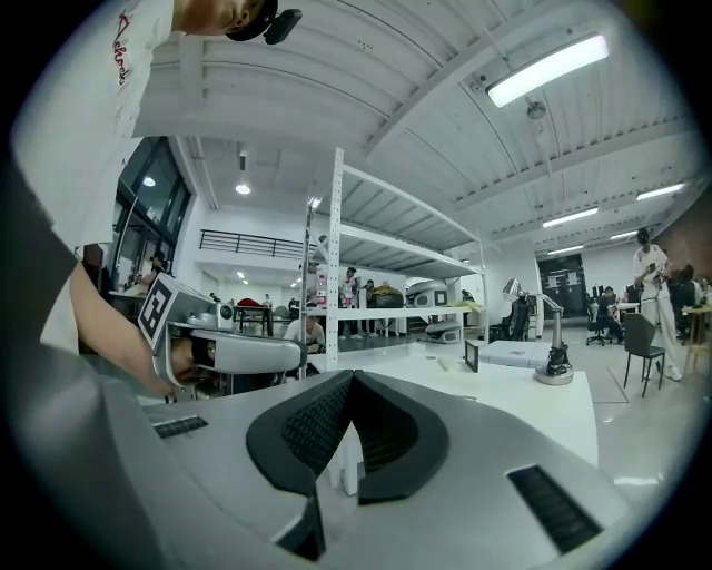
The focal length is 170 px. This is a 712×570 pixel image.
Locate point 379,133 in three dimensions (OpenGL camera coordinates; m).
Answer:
(0.257, 1.615, -1.420)

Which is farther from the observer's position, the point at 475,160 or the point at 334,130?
the point at 475,160

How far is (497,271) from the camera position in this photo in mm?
3942

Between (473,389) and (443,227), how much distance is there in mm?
1581

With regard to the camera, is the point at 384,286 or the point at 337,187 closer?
the point at 337,187

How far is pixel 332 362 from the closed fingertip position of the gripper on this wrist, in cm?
66.8

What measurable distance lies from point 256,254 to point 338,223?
644.6cm

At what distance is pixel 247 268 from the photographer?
5.87 metres

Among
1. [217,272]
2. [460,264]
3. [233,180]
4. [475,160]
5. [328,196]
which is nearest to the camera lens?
[328,196]

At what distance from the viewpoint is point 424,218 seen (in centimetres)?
145.3

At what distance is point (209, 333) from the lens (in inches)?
4.59

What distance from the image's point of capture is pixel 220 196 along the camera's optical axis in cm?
490.2

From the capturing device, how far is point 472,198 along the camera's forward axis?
7.691ft

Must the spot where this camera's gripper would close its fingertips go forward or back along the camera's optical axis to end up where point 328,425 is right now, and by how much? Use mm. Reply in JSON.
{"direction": "back", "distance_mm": 32}

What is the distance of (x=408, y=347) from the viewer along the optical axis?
1565 mm

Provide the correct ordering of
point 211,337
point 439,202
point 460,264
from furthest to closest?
point 439,202 → point 460,264 → point 211,337

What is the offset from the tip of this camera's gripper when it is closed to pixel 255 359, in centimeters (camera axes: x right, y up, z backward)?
(-7.3, -0.6, -0.9)

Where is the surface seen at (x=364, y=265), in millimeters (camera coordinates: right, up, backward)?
(81, 183, -1581)

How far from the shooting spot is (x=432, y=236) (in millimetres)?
1833

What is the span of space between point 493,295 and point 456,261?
406.4 cm

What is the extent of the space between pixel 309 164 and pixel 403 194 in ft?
13.58

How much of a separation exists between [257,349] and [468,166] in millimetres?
2927

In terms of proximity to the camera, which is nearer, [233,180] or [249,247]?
[233,180]

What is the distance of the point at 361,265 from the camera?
1558mm

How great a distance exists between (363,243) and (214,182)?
6563 millimetres

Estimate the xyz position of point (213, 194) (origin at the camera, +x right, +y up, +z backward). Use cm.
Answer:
(-513.5, 326.2, -452.8)

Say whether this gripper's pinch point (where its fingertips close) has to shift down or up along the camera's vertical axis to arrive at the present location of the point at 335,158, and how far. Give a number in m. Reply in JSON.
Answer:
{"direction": "up", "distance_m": 0.815}
